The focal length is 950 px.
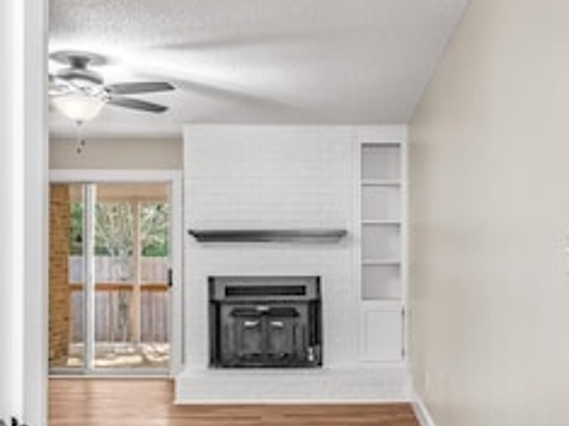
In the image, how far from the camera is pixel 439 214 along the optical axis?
19.8 ft

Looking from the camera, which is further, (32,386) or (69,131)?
(69,131)

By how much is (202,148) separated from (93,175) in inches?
57.2

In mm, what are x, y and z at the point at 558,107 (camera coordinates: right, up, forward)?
(750, 292, 2549)

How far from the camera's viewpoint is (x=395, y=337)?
8746 millimetres

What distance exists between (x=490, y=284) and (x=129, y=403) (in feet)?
16.4

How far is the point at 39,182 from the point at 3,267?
8.5 inches

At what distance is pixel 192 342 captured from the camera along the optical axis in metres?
8.98

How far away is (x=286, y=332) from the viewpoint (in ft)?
28.2

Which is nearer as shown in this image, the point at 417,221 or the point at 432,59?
the point at 432,59

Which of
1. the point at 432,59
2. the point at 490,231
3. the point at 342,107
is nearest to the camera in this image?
the point at 490,231

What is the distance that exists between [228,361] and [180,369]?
42.2 inches

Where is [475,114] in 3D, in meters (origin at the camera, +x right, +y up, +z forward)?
(0.87, 0.45, 4.29)

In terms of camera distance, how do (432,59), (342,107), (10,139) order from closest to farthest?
(10,139) < (432,59) < (342,107)

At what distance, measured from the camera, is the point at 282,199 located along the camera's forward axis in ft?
29.2

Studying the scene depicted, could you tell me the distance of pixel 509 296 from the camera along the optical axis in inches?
133

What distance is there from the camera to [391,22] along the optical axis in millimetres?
4842

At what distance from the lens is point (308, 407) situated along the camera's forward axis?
781cm

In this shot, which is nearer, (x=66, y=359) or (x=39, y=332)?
(x=39, y=332)

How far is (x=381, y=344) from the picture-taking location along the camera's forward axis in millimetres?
8744

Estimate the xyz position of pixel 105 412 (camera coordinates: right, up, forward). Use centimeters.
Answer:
(-137, -157, 775)

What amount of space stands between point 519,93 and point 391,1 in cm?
141

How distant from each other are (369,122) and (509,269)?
530 centimetres
